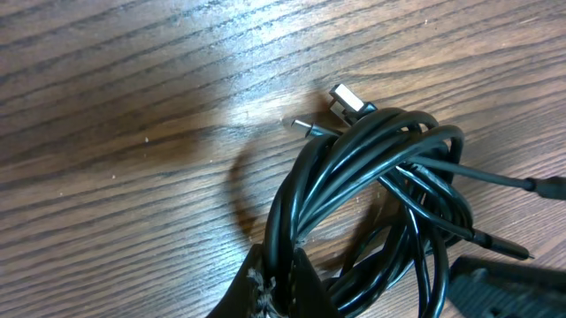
Query: Is the surface at (172, 104) less than 2 in from the camera?
Result: no
Query: How distant is the surface at (23, 287) from the surface at (161, 160)? Give it in inches. Roughly is fine. Digits only.
Result: 3
Query: How far is the surface at (202, 141) from me, looking through this camera? Give it in inches. Roughly is fine. Digits only.
Result: 5
Query: Taking depth into account, what's the distance between the surface at (202, 141) and the surface at (416, 208)? Give it in inches. Roughly is fine. Digits only.
Result: 4
Query: distance the surface at (154, 267) and the surface at (172, 104)
Give it in inches. Roughly is fine. Digits only.
Result: 3
Query: How far back from the lens is the surface at (154, 267)? Give it in inches. Roughly is fine. Digits only.
Result: 5
Query: What depth would a depth sensor at the camera report for the surface at (166, 282)? Give it in inches. Roughly is fine. Digits only.
Result: 5
